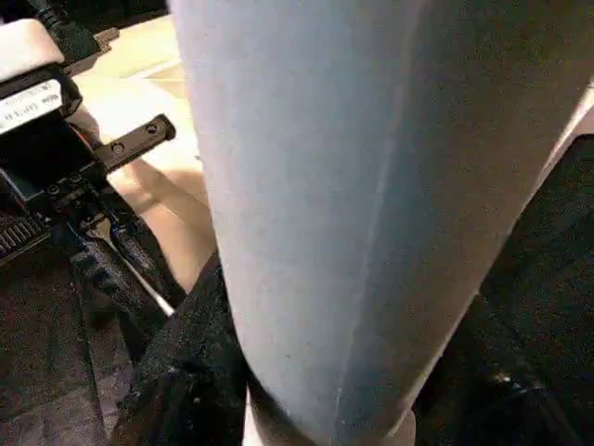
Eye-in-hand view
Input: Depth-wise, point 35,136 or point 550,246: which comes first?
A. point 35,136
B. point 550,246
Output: A.
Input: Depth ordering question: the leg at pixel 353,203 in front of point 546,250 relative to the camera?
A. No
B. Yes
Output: B.
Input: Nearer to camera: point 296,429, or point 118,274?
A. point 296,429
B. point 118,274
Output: A.
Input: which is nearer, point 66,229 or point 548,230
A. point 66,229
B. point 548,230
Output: A.
